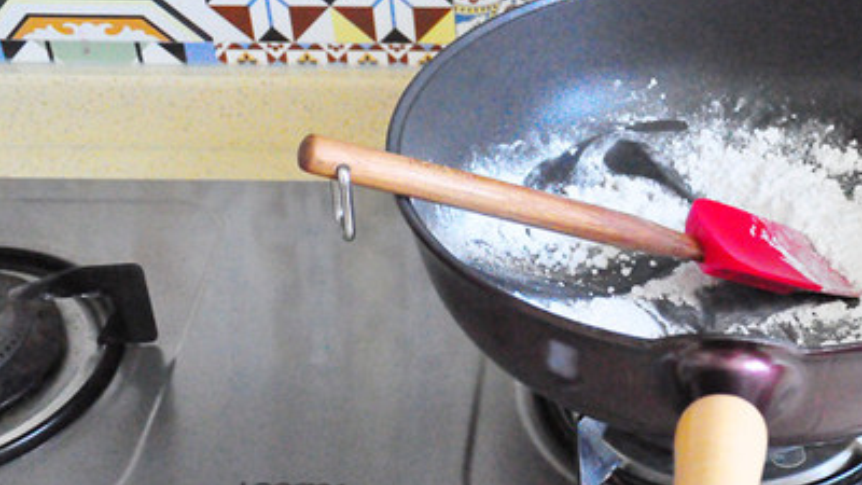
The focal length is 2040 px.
> How far does the red silicone spatula extend at its longest?
9.5 inches
> how far between the stove burner at 779,477 and the red silicone spatula at 598,223
5.1 inches
